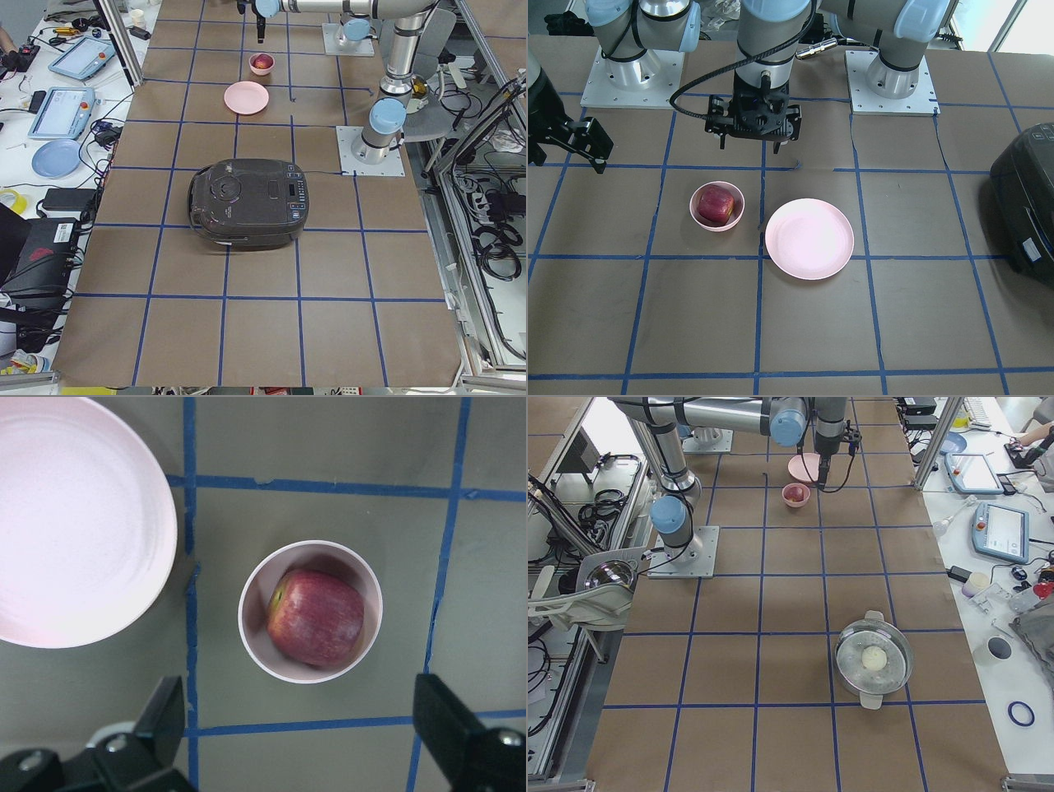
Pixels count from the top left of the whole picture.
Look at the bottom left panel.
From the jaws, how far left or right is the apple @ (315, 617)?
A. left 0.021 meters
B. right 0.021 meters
B.
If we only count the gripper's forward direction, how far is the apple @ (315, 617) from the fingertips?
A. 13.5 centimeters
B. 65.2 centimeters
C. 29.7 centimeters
A.
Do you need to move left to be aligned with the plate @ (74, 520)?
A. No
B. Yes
B.
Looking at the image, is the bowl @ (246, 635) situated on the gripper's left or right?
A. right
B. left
B.
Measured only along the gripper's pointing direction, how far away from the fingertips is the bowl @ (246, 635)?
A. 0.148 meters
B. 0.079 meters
A.
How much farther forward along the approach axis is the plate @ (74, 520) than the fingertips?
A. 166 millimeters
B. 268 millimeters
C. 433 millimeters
A.
